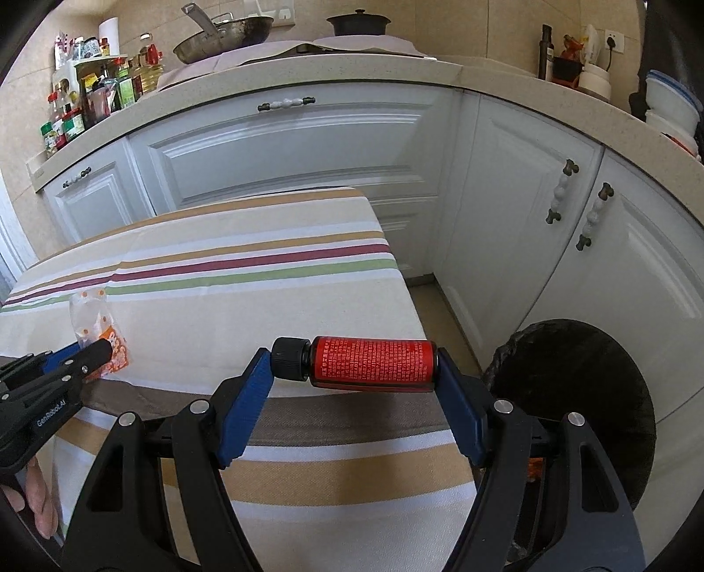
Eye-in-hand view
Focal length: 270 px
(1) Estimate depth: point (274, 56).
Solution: 16.1 in.
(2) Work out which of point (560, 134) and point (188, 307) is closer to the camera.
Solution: Point (188, 307).
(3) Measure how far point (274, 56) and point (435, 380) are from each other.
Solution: 25.2 in.
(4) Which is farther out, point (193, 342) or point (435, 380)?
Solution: Point (193, 342).
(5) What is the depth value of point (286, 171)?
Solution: 23.0 in.
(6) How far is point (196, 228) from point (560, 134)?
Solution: 21.5 in.
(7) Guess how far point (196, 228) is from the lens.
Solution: 10.4 in.
